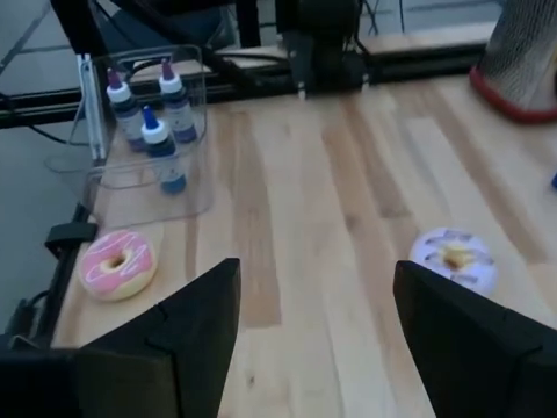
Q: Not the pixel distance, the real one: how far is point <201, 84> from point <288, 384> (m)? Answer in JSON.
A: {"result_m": 0.40}
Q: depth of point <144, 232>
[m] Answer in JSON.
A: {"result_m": 0.46}
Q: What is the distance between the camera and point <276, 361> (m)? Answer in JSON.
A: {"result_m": 0.35}
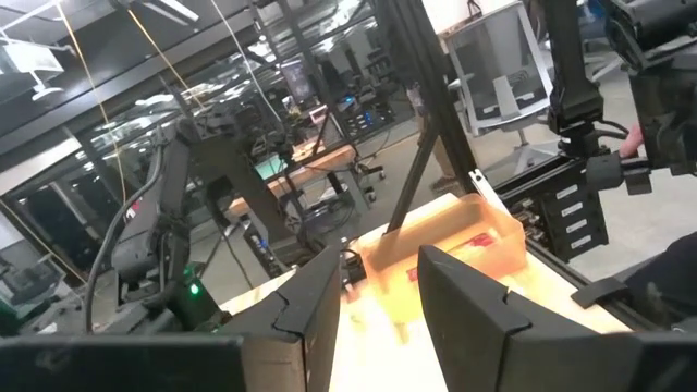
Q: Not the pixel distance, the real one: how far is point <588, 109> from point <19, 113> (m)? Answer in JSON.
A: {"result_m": 5.46}
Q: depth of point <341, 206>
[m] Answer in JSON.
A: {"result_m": 3.23}
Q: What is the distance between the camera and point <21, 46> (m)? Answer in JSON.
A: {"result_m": 3.64}
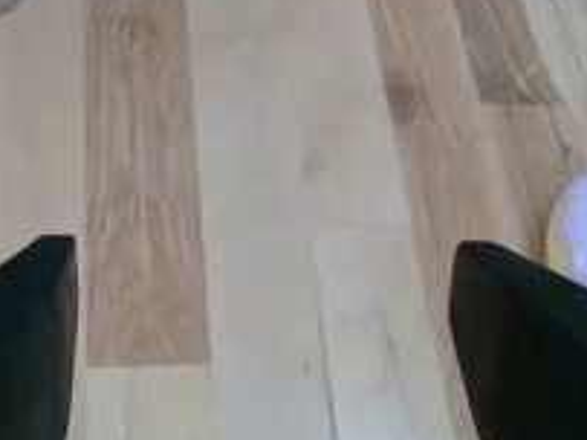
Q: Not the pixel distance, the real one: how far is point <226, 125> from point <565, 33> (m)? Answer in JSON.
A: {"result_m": 0.18}
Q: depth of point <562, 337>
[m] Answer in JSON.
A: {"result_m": 0.09}
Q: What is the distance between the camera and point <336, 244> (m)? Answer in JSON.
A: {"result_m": 0.39}
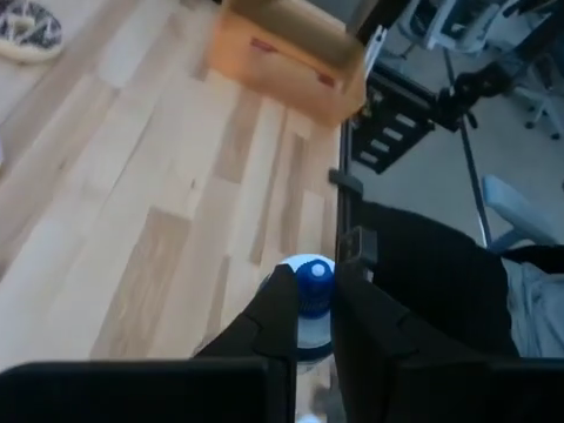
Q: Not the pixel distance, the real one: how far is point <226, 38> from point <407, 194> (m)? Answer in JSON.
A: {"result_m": 1.85}
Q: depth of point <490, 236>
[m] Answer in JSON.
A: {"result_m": 2.36}
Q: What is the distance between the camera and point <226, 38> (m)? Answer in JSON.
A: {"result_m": 0.53}
